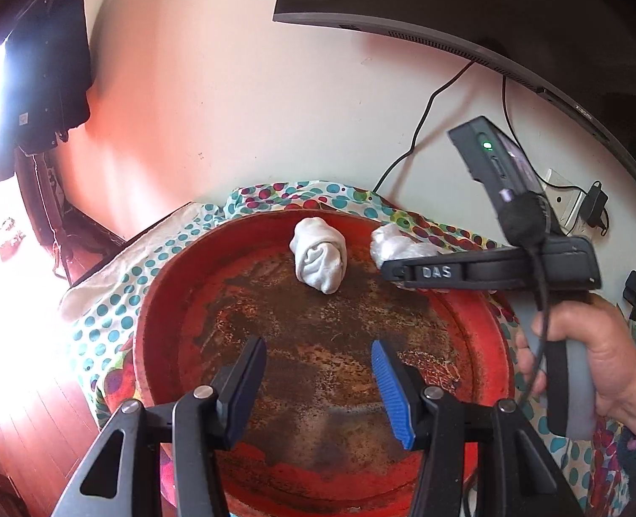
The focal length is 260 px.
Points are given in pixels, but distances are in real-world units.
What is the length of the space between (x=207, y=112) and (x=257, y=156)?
0.18 meters

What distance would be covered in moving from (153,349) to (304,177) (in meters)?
0.44

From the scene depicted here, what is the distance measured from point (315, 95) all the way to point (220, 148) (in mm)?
266

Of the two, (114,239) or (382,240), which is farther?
(114,239)

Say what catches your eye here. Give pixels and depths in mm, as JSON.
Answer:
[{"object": "round red tray", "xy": [161, 302], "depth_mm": 181}, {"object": "spotted cloth", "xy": [111, 302], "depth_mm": 355}]

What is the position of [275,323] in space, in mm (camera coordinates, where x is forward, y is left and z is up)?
(223, 38, -57)

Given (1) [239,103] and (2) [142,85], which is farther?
(2) [142,85]

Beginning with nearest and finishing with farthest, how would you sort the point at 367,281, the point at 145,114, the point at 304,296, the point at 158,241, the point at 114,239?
the point at 304,296
the point at 367,281
the point at 158,241
the point at 145,114
the point at 114,239

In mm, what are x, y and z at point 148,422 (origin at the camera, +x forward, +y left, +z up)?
(58, 55, -52)

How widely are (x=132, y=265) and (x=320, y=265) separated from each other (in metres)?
0.43

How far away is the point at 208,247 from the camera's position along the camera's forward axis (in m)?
0.25

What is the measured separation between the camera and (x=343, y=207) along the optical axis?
0.41 m

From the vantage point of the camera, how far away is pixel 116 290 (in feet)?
1.24

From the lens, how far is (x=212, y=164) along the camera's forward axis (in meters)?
0.58

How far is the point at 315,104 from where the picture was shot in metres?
0.43

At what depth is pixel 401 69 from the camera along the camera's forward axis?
1.098ft

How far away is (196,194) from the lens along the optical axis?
2.155 feet

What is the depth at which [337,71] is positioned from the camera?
0.38m
